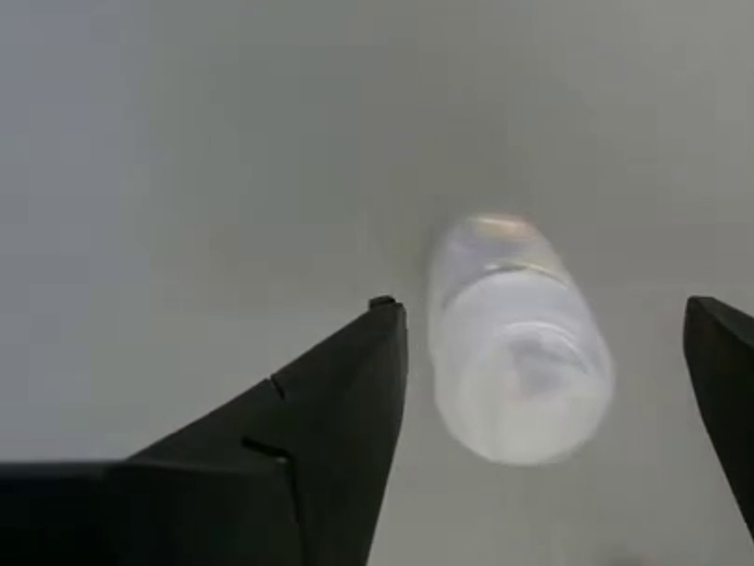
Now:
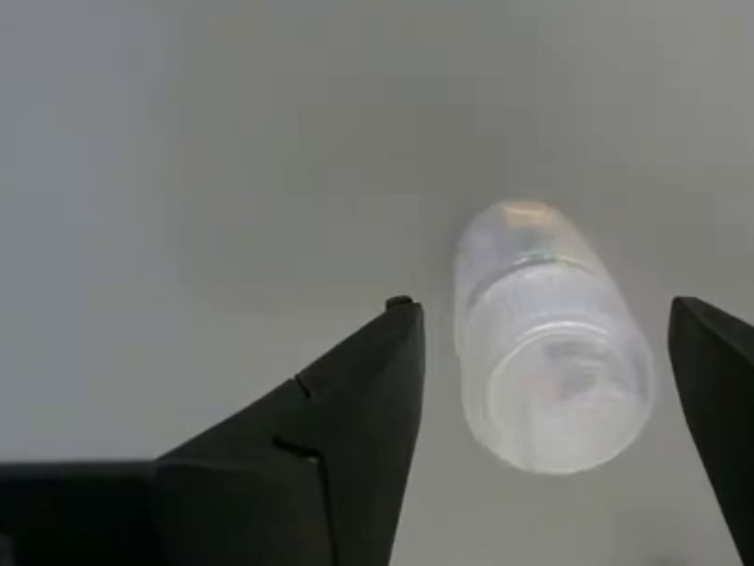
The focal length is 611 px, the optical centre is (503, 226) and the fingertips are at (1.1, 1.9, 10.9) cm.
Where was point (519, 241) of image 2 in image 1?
[492, 250]
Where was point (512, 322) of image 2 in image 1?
[483, 323]
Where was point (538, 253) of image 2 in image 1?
[508, 260]
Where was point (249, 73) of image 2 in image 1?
[239, 84]
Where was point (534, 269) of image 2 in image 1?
[504, 276]
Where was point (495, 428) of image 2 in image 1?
[466, 423]
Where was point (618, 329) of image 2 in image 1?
[580, 330]
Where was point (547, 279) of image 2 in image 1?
[516, 284]
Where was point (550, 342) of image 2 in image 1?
[517, 342]
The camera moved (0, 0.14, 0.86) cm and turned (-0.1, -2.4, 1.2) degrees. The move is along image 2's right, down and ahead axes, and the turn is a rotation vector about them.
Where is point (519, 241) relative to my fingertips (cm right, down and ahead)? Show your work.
Match in image 1: (492, 250)
Lens distortion: small
Without the rotation = (492, 250) rotated by (0.1, 2.4, -1.2) degrees = (518, 249)
Shift in y = 249 - 241 = 8 px, too small to triangulate
Estimated depth ≈ 12.4 cm
Right of the camera = (x - centre x) * depth / focal length = (519 - 503) * 12.4 / 611 = 0.3 cm
Down from the camera = (y - centre y) * depth / focal length = (241 - 226) * 12.4 / 611 = 0.3 cm
From the fingertips = (right, down, depth) - fingertips = (0.3, 0.3, 12.4) - (1.1, 1.9, 10.9) = (-0.8, -1.6, 1.5) cm
Between the fingers? no
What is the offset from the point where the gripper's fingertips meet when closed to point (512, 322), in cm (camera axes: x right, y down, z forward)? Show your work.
Match in image 1: (483, 323)
Lens distortion: small
Without the rotation = (483, 323) rotated by (0.1, 2.4, -1.2) degrees = (511, 322)
Shift in x = 511 - 512 = -1 px, too small to triangulate
Estimated depth ≈ 9.7 cm
Right of the camera = (x - centre x) * depth / focal length = (512 - 503) * 9.7 / 611 = 0.1 cm
Down from the camera = (y - centre y) * depth / focal length = (322 - 226) * 9.7 / 611 = 1.5 cm
From the fingertips = (right, down, depth) - fingertips = (0.1, 1.5, 9.7) - (1.1, 1.9, 10.9) = (-1.0, -0.4, -1.2) cm
Between the fingers? yes
